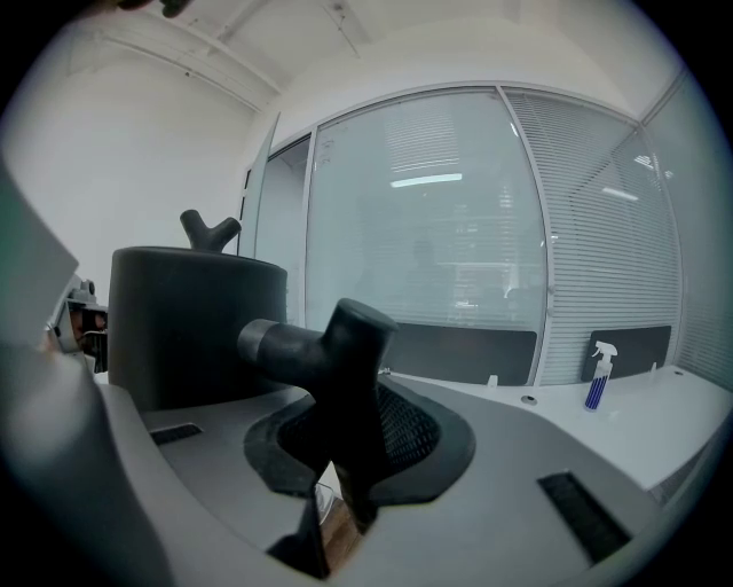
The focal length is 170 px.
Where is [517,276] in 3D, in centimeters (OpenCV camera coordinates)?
(62.6, -5.5, 58.0)

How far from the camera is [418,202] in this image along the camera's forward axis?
2.422ft

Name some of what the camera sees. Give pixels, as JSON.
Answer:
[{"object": "handle", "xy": [341, 378]}]

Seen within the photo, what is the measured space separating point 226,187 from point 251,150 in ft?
1.631

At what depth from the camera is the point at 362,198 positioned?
2.814ft

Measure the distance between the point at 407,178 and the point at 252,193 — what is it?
104.5 cm

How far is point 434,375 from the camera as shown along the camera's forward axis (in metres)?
0.706

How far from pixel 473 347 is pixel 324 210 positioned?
3.453ft

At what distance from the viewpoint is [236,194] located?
145.3 centimetres

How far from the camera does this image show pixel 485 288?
0.638 metres

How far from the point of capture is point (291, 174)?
1.362 m

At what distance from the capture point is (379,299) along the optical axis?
2.738 feet

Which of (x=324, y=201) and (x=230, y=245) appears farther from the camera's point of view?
(x=230, y=245)

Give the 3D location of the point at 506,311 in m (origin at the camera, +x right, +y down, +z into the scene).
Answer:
(0.588, 0.088, 0.602)

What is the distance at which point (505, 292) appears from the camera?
602 millimetres

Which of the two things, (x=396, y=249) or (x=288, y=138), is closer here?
(x=396, y=249)

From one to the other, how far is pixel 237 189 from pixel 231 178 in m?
0.159

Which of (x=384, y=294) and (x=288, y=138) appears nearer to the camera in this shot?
(x=384, y=294)
